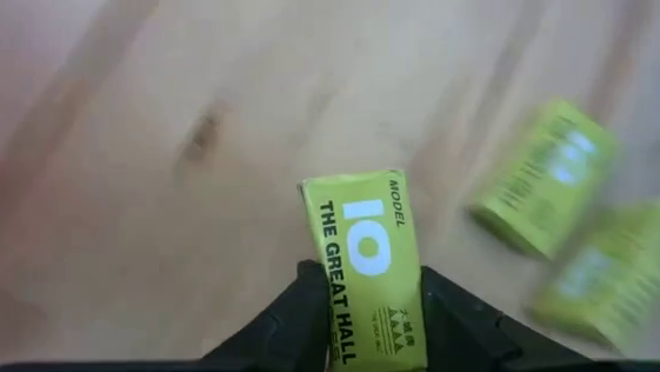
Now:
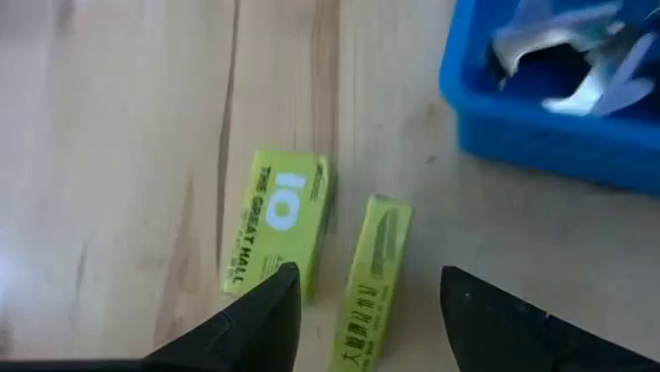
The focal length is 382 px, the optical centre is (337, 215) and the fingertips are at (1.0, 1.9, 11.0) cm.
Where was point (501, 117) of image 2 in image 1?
out of view
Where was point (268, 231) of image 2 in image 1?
[552, 179]
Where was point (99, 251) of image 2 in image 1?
[345, 101]
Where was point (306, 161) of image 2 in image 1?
[599, 136]
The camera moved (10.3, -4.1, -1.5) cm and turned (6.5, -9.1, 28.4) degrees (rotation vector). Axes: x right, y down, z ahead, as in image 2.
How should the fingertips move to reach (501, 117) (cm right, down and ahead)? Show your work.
Same point in image 1: out of view, so can't triangulate
Estimated depth: about 10.2 cm
Right of the camera = (x - centre x) * depth / focal length = (501 - 337) * 10.2 / 382 = 4.4 cm
Down from the camera = (y - centre y) * depth / focal length = (117 - 215) * 10.2 / 382 = -2.6 cm
From the fingertips = (right, down, depth) - fingertips = (4.4, -2.6, 10.2) - (1.0, 1.9, 11.0) = (3.4, -4.5, -0.8) cm
Between the fingers? no
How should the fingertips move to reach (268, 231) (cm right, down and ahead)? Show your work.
Same point in image 1: (552, 179)
Lens distortion: small
Corrected for the turn = (552, 179) rotated by (-6.5, 9.1, -28.4) degrees = (594, 98)
Disparity in x = 594 - 268 = 326 px
Pixels from centre = 594 - 337 = 257 px
Depth = (focal length * move right - pixels from centre * move ahead) / disparity = (382 * 10.3 - 257 * (-1.5)) / 326 = (3934.6 - (-385.5)) / 326 = 4320.1 / 326 = 13.3 cm
Right of the camera = (x - centre x) * depth / focal length = (268 - 337) * 13.3 / 382 = -2.4 cm
Down from the camera = (y - centre y) * depth / focal length = (231 - 215) * 13.3 / 382 = 0.6 cm
From the fingertips = (right, down, depth) - fingertips = (-2.4, 0.6, 13.3) - (1.0, 1.9, 11.0) = (-3.4, -1.3, 2.3) cm
Between the fingers? no
